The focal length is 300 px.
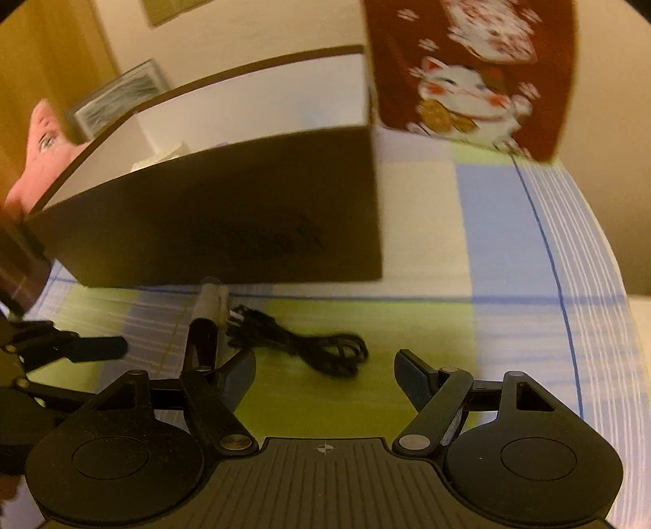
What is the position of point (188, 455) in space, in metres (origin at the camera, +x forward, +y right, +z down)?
(0.049, -0.027, 0.035)

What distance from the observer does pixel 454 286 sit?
20.3cm

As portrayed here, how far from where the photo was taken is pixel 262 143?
0.127 meters

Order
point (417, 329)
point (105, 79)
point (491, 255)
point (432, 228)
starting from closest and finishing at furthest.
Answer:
point (417, 329), point (491, 255), point (432, 228), point (105, 79)

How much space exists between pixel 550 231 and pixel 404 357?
0.685 feet

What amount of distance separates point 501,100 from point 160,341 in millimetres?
405

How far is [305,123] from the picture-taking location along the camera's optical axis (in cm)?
35.1

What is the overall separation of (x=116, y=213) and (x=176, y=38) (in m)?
0.530

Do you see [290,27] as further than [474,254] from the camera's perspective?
Yes

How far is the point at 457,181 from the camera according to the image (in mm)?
270

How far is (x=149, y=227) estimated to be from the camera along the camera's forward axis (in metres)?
0.176

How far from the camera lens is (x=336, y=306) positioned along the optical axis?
8.32 inches

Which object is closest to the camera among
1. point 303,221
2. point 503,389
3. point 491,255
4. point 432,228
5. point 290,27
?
point 503,389

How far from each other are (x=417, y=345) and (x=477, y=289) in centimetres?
6.3

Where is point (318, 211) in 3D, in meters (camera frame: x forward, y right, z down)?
(0.161, -0.003, -0.037)

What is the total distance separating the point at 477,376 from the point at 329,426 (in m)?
0.094

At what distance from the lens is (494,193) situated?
0.252 meters

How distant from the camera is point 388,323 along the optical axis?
196 mm

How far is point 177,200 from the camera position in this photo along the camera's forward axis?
157 mm

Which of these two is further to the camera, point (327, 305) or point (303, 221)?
point (327, 305)

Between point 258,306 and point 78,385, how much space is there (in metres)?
0.198

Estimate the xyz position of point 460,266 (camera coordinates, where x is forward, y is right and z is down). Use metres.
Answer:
(0.212, 0.102, -0.011)
